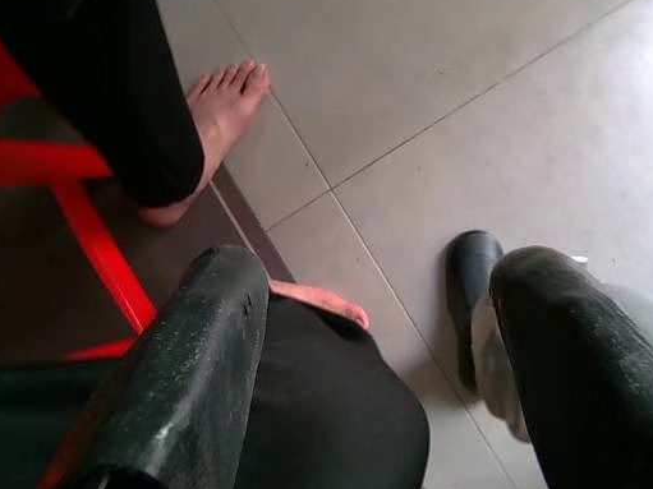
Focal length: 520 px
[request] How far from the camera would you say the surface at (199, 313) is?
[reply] 7 centimeters.
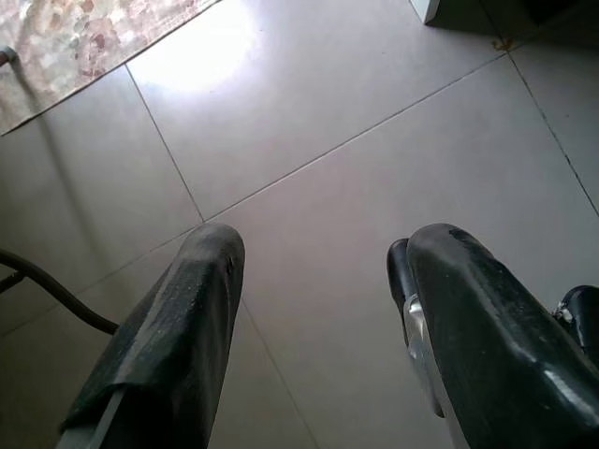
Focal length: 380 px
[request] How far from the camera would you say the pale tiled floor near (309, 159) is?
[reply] 67 centimeters.
